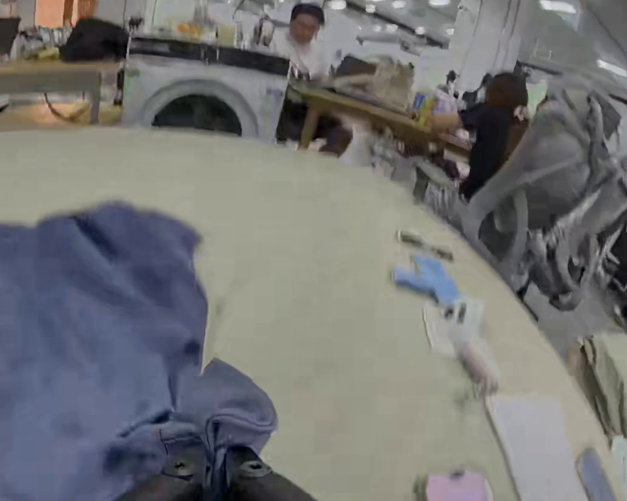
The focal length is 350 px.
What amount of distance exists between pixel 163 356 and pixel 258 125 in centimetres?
115.3

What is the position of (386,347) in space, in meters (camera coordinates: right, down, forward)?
(0.085, 0.104, 0.376)

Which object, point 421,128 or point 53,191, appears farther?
point 421,128

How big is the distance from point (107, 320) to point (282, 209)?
384mm

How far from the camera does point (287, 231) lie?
0.524 m

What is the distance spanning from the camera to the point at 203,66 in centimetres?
106.9

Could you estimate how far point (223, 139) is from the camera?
928 mm

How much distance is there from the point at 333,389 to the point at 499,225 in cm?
101.1

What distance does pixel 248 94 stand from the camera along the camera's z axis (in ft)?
3.849

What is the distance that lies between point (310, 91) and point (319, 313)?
3.395 feet

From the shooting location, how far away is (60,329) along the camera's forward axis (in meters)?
0.226

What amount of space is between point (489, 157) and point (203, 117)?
3.450 ft

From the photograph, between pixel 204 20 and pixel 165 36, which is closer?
pixel 165 36

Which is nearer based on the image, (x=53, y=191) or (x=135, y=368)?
(x=135, y=368)

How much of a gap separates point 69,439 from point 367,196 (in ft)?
2.510

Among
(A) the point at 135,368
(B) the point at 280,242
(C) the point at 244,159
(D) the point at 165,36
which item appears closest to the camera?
(A) the point at 135,368

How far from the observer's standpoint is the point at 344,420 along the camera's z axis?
27.6 cm

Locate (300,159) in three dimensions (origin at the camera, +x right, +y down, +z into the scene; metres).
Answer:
(-0.028, -0.248, 0.943)

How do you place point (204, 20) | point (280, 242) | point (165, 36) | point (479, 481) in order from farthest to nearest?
1. point (204, 20)
2. point (165, 36)
3. point (280, 242)
4. point (479, 481)

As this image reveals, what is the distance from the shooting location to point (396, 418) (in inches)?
11.68

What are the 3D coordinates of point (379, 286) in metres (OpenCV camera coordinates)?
(0.092, 0.047, 0.481)

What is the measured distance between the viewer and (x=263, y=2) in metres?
6.543

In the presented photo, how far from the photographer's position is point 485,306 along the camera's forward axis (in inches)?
21.97
